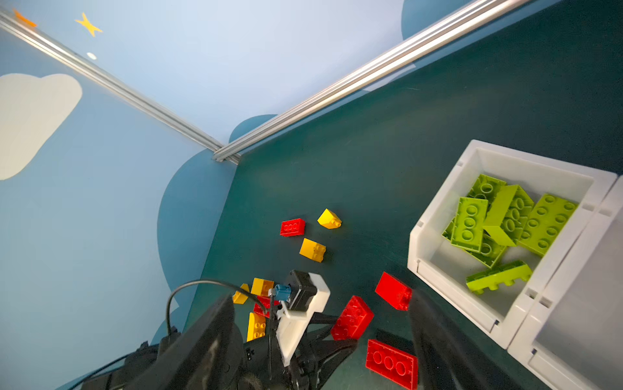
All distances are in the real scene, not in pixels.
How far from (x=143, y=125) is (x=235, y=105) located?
1.112 feet

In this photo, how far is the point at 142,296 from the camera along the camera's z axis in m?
0.677

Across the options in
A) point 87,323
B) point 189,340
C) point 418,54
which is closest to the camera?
point 189,340

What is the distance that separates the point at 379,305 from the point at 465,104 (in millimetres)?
359

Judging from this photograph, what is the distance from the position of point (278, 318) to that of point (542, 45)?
0.546m

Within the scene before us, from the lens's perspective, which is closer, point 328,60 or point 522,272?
point 522,272

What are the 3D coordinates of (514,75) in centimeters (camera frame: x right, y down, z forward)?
(32.9, -15.7, 35.6)

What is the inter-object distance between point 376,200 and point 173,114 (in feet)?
2.563

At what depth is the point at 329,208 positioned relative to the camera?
0.502 m

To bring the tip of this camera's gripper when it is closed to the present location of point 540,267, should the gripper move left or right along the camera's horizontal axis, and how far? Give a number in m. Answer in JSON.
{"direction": "right", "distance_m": 0.209}

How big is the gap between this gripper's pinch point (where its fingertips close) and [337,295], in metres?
0.345

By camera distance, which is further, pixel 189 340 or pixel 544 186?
pixel 544 186

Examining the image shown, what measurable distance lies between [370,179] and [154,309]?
0.770 m

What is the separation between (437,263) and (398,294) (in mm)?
72

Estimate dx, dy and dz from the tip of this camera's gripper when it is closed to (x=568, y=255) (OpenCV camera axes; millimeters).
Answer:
(225, 12, 97)

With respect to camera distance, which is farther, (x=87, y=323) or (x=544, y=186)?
(x=87, y=323)

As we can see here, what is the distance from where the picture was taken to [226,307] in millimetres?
81

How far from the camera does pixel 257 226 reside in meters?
0.665

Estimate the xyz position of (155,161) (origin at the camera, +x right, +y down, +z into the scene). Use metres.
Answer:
(-0.552, -0.060, 0.764)

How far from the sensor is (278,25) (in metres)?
0.484

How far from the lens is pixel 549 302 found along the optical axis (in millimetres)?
190

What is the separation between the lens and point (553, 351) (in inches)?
8.73

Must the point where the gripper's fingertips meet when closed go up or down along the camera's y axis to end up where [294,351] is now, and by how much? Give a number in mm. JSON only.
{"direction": "down", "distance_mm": 136}

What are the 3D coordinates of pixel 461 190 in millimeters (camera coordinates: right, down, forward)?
(201, 14, 295)

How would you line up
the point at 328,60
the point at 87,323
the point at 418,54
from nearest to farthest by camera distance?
the point at 418,54 < the point at 328,60 < the point at 87,323

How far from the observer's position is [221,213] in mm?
916

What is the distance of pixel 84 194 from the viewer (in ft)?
2.037
